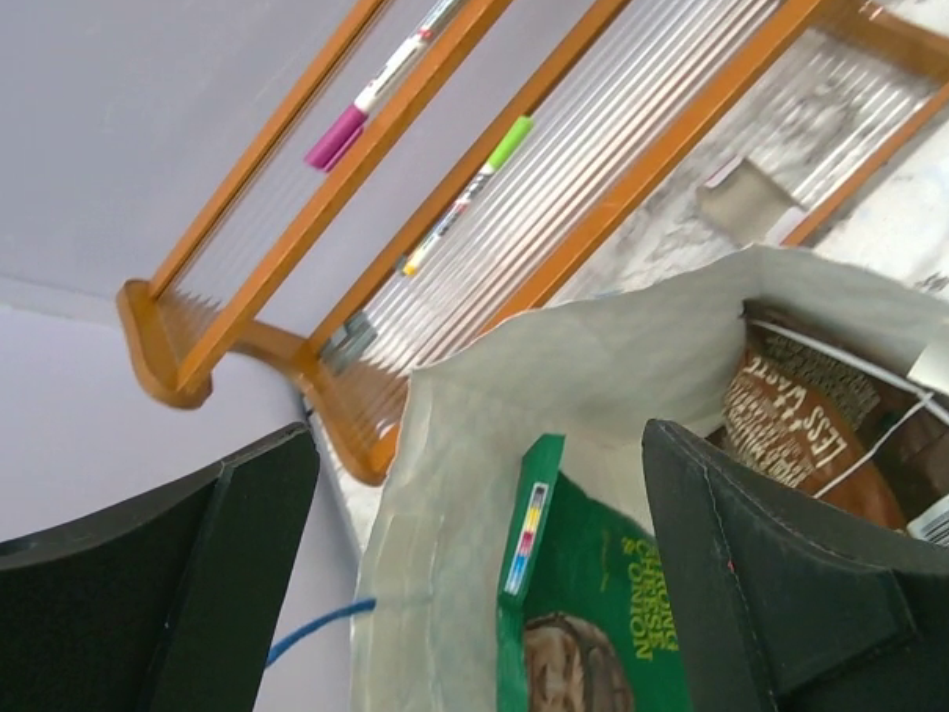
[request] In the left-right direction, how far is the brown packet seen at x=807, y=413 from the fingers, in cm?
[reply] About 15.8 centimeters right, I think.
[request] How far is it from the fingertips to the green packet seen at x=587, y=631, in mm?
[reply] My estimate: 235 millimeters.
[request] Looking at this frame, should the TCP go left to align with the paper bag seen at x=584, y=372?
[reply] no
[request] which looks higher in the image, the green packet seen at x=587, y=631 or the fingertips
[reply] The fingertips are higher in the image.
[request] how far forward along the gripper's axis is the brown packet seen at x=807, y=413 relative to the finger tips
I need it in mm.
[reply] The brown packet seen at x=807, y=413 is 92 millimeters ahead.
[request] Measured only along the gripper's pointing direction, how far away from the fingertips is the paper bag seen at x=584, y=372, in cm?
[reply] Around 11.8 centimeters to go.
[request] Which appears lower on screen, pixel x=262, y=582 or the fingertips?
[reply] In the shot, pixel x=262, y=582 appears lower than the fingertips.
